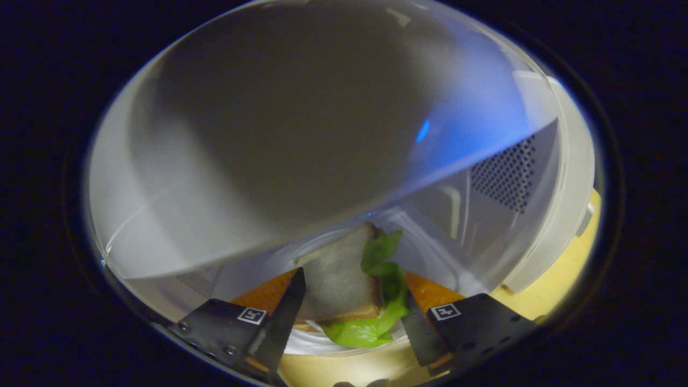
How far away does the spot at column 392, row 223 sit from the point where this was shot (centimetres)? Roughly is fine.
Depth: 22 centimetres.
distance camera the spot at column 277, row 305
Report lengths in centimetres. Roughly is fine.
Its depth is about 7 centimetres.
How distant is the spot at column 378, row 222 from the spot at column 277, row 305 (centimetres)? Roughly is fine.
Looks like 19 centimetres.
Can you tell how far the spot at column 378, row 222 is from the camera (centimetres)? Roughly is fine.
Roughly 24 centimetres from the viewpoint.
